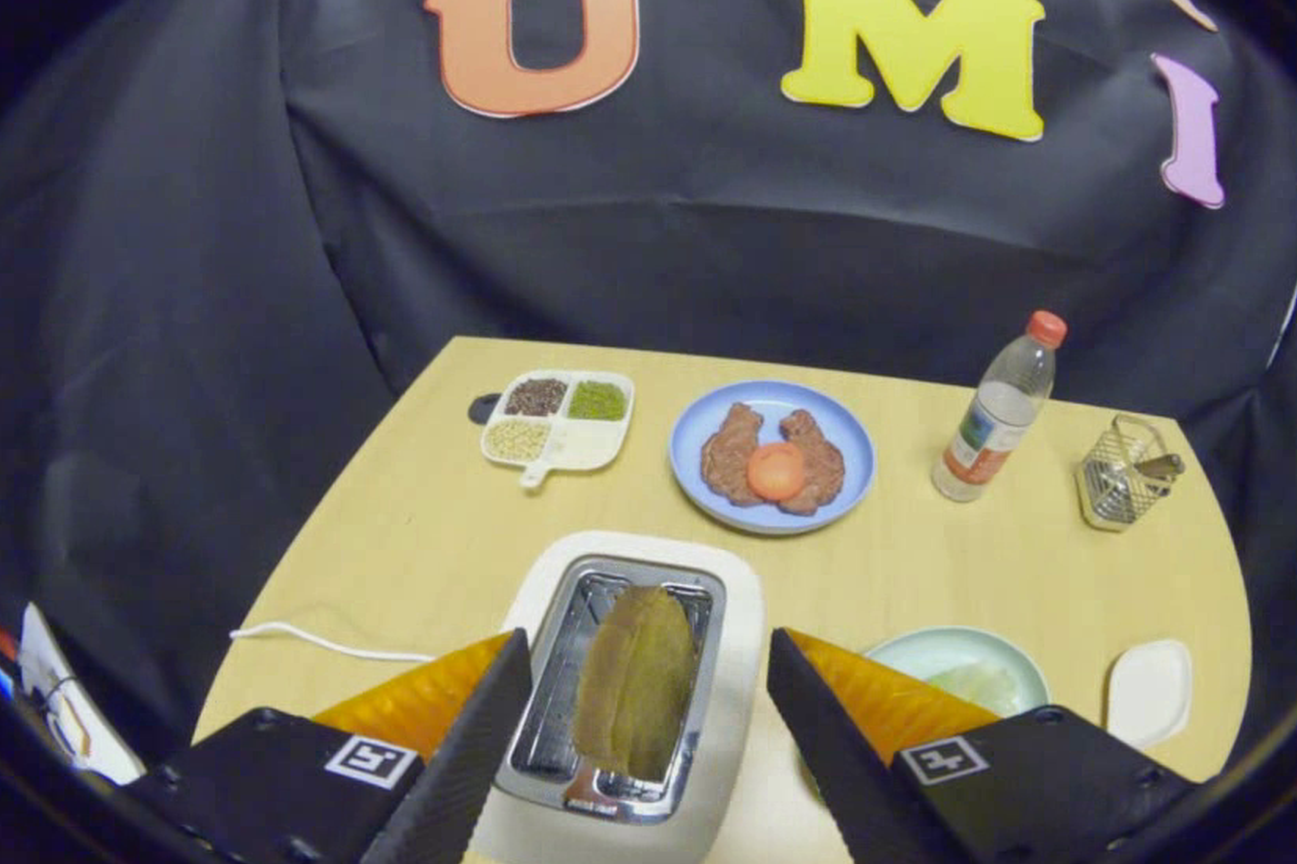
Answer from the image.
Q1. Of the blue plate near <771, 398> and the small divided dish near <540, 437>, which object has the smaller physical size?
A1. the small divided dish

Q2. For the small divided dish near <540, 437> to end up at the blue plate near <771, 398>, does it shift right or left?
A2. right

